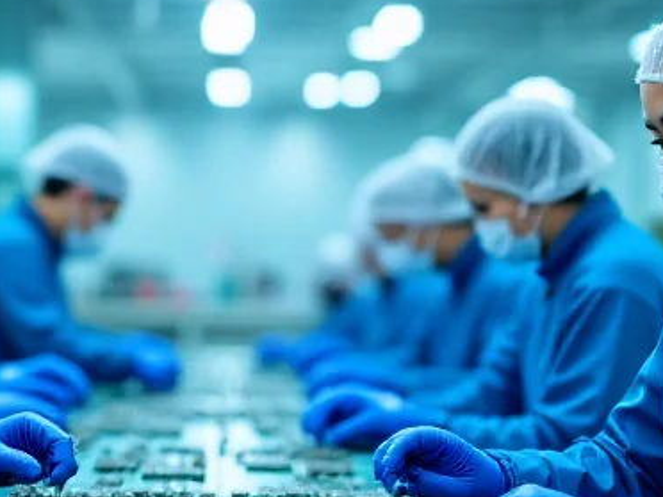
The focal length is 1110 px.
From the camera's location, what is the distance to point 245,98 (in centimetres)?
1373

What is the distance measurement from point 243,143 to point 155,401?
35.8 ft

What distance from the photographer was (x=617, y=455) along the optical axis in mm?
2178

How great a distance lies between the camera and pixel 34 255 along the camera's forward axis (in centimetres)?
455

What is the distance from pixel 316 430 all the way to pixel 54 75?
11004 mm

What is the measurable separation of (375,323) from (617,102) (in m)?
7.82

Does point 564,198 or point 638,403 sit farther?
point 564,198

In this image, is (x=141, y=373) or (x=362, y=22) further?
(x=362, y=22)

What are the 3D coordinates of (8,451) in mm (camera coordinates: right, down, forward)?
(-635, 399, 2131)

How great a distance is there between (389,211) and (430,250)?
0.84 feet

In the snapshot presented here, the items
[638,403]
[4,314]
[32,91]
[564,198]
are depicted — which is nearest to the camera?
[638,403]

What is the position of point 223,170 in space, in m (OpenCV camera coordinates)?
(-1.45, -1.05, 14.92)

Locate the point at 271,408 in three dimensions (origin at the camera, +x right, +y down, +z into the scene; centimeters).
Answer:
(-22, 58, 401)

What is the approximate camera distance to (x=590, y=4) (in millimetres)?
10064

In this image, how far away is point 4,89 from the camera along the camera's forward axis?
7.66 m

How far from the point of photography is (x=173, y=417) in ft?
12.0

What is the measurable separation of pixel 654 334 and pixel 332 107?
12.5 meters

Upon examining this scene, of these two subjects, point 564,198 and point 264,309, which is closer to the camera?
point 564,198

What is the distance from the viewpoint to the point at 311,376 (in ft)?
16.4

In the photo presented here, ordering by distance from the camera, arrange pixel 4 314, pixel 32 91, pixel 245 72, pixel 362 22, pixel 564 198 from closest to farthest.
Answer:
pixel 564 198
pixel 4 314
pixel 32 91
pixel 362 22
pixel 245 72

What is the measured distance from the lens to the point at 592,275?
2789 millimetres

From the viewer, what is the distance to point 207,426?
11.3 ft

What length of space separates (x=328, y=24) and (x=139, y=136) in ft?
15.7
